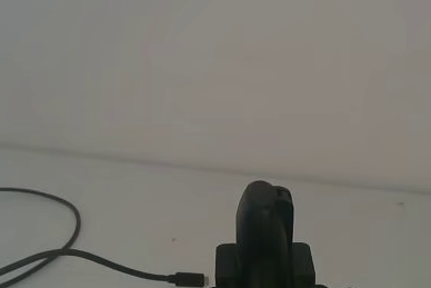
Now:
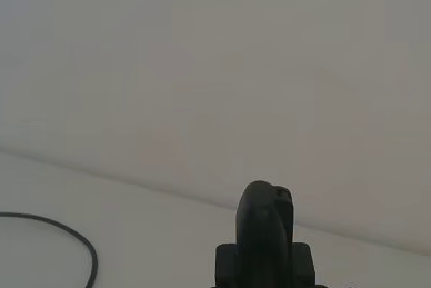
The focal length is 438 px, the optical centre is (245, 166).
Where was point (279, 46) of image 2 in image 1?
[214, 27]
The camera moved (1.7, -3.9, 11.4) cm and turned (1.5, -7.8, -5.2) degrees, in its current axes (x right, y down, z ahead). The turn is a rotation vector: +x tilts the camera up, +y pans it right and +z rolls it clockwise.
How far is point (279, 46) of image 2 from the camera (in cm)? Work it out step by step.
Same point in image 1: (214, 27)
Lens distortion: small
Corrected for the turn = (214, 27) rotated by (-1.5, 7.8, 5.2) degrees = (286, 40)
Disparity in x = 286 − 279 = 7 px, too small to triangulate
Depth by eye ≈ 45.0 cm
